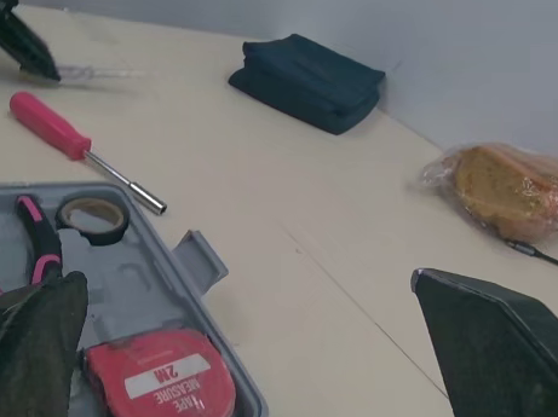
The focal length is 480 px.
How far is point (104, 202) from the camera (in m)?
0.31
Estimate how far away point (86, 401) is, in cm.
20.1
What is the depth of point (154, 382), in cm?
20.0
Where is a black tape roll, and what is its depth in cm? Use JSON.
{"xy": [114, 213], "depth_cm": 30.5}
